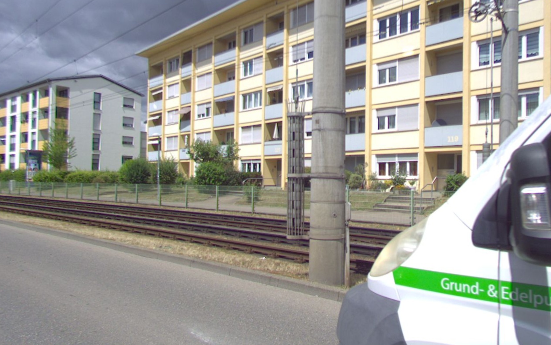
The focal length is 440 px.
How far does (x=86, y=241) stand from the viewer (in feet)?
32.5

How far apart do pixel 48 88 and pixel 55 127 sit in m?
5.62

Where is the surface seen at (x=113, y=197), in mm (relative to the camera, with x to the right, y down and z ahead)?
(-11815, 1760, 33502)

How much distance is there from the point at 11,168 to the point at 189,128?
129ft

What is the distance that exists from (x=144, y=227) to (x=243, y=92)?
24.5 meters

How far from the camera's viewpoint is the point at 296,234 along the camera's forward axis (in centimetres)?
1251

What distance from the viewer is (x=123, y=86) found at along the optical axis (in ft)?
214

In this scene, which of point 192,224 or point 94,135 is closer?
point 192,224

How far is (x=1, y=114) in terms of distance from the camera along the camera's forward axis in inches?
2820

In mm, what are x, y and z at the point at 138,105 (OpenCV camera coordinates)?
(-20124, -9635, 66941)

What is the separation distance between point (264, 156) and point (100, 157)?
123 ft

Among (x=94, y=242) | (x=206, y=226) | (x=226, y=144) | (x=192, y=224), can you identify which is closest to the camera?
(x=94, y=242)

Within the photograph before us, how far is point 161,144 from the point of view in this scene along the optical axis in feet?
154

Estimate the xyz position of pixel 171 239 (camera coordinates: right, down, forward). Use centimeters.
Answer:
(-257, 161, 1117)

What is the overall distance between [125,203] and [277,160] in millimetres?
11921

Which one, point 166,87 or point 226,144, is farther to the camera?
point 166,87

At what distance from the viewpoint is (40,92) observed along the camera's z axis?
61448mm

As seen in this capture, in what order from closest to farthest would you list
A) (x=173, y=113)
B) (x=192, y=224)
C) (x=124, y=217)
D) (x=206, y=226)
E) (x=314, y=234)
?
(x=314, y=234)
(x=206, y=226)
(x=192, y=224)
(x=124, y=217)
(x=173, y=113)

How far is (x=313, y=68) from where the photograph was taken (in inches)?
235

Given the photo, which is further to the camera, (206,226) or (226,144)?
(226,144)

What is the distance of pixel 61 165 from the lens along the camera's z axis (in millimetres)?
53292

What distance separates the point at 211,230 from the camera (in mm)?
13108

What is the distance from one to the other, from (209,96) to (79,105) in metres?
28.7
